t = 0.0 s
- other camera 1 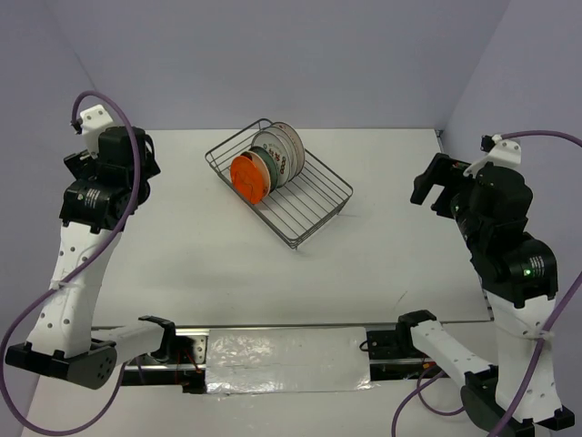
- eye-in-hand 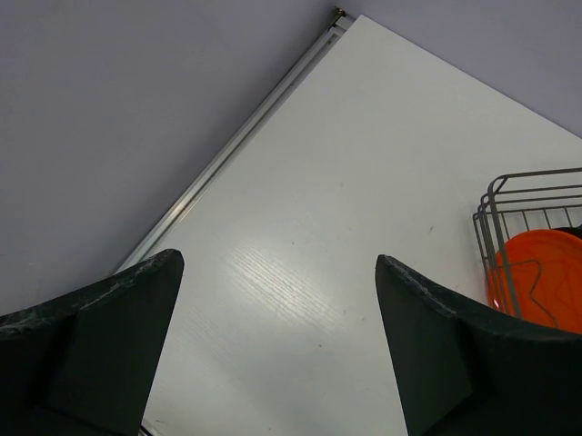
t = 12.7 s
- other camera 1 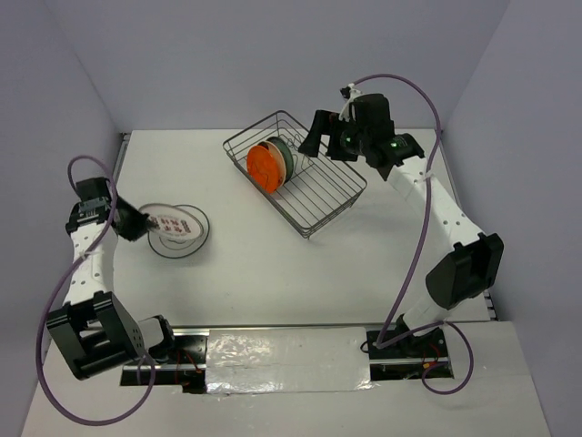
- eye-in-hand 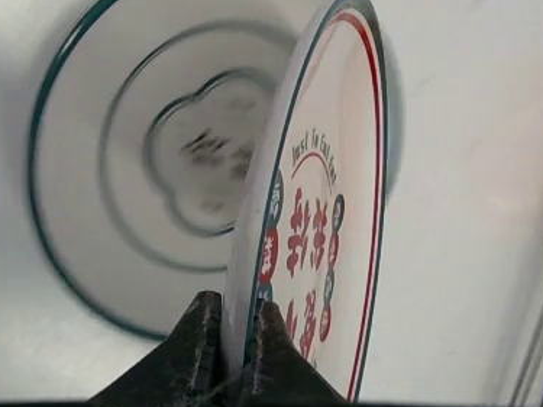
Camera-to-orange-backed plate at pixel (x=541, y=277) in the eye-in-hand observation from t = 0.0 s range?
About 41.1 cm from the camera.
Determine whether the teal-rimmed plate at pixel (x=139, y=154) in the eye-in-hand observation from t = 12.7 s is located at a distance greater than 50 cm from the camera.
no
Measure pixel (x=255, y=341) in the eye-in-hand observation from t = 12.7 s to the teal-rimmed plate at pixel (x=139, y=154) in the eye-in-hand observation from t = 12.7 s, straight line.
Estimated: 16.5 cm.
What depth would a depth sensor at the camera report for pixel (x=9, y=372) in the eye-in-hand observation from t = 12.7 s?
That's 25.8 cm.
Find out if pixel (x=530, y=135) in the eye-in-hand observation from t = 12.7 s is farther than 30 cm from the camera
yes
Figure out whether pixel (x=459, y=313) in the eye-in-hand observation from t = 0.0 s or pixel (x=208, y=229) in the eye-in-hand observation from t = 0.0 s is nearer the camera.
Pixel (x=459, y=313) in the eye-in-hand observation from t = 0.0 s.
